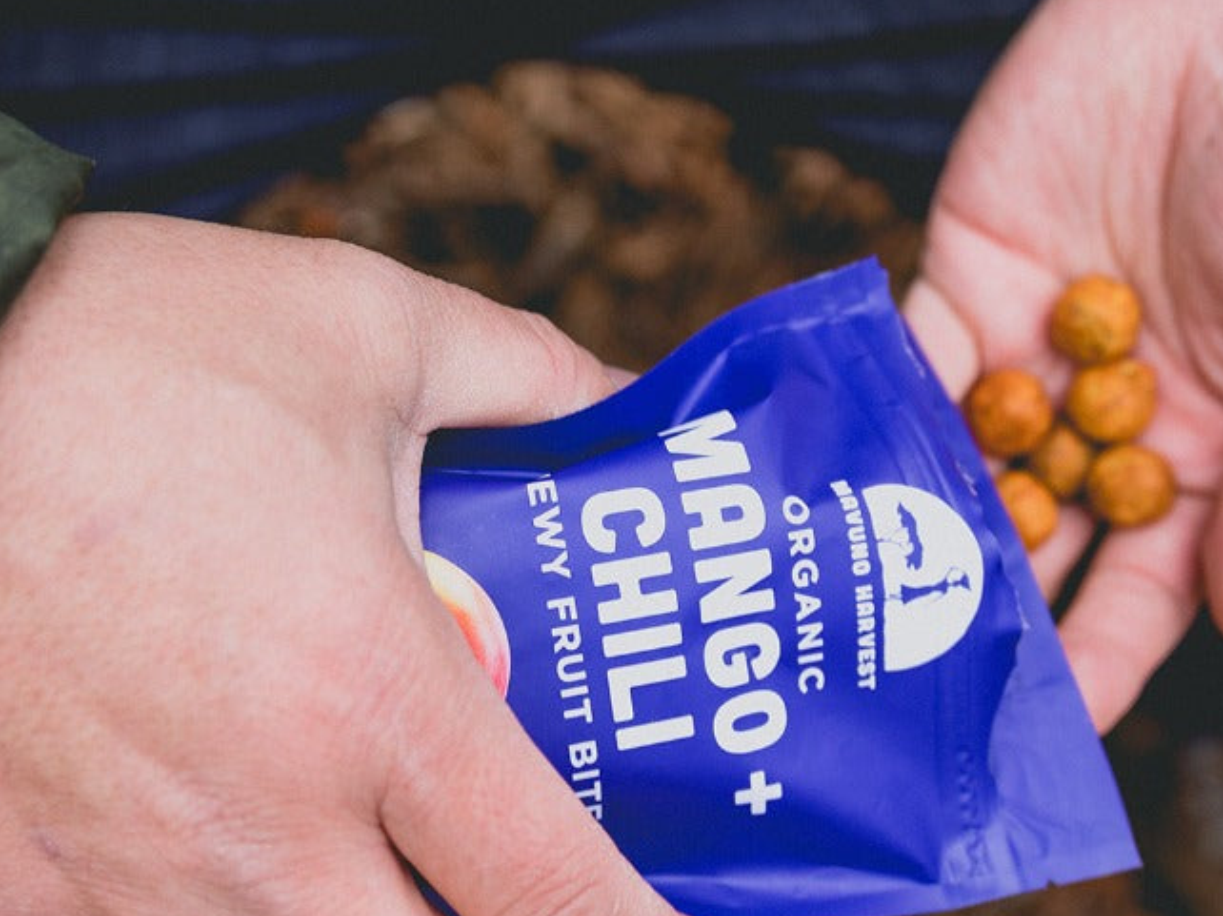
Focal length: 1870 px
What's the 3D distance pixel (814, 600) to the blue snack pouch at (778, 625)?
Approximately 0.6 cm.
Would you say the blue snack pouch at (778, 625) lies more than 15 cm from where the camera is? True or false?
True.
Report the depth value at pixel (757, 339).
Approximately 27.1 cm.
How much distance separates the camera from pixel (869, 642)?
Approximately 25.5 cm.
